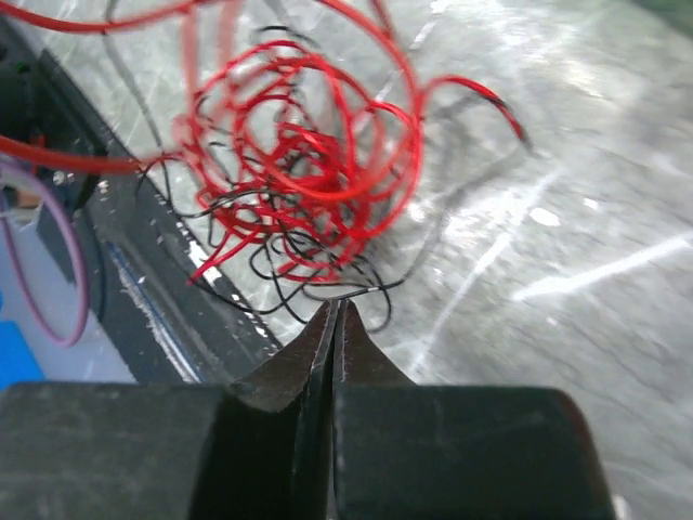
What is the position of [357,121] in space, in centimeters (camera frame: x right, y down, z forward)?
(0.1, -6.1, 19.0)

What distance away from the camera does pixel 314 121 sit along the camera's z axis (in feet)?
0.66

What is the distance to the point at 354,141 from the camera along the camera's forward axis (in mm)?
191

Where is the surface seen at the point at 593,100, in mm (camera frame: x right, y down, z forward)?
(81, -53, 142)

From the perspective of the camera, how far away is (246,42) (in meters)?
0.22

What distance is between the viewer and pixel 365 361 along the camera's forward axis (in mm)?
91

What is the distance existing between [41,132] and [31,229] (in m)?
0.09

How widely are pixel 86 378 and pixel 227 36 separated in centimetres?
27.9

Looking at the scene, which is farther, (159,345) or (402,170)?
(159,345)

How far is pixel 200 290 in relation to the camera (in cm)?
25.5

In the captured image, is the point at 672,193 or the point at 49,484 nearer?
the point at 49,484

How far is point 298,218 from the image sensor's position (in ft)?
0.64

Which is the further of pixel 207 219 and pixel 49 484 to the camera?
pixel 207 219

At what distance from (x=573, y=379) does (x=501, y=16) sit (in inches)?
5.33

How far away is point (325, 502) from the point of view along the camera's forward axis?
0.245ft

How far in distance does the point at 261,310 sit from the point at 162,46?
171 millimetres

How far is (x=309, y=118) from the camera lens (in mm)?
204

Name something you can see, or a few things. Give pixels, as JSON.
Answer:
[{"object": "thin black wire", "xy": [362, 289]}]
